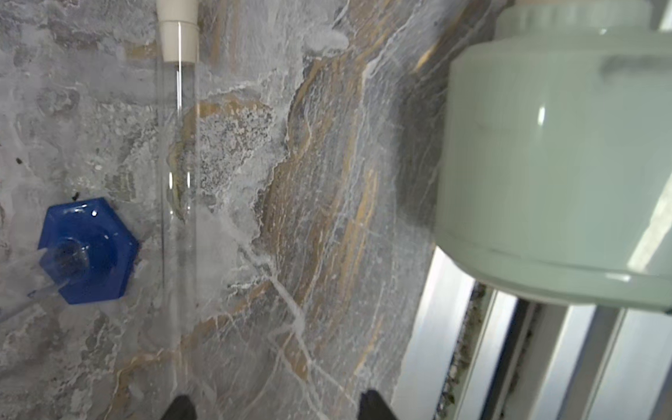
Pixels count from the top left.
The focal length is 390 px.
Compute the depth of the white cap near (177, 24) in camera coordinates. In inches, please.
4.9 in
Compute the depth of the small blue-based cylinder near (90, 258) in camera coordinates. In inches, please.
5.5 in
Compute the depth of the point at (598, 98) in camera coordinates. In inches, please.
3.6 in
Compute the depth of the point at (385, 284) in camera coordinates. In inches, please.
6.1 in
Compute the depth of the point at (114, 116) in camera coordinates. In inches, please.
5.5 in
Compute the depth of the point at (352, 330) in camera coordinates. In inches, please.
6.2 in
